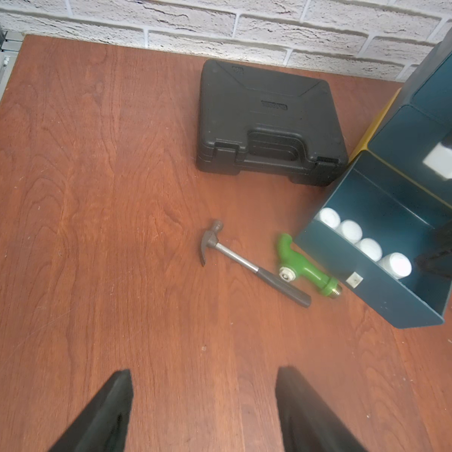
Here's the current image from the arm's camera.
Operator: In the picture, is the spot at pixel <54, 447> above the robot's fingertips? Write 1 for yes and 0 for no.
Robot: 0
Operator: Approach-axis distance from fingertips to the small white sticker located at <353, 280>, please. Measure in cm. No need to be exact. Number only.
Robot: 21
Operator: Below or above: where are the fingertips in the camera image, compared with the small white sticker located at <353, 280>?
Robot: below
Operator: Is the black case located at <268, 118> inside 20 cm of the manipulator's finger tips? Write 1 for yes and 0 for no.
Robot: 0
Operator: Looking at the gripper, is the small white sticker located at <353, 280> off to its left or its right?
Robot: right
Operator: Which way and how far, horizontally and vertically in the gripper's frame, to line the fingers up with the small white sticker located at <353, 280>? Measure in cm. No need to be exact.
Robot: right 20; down 12
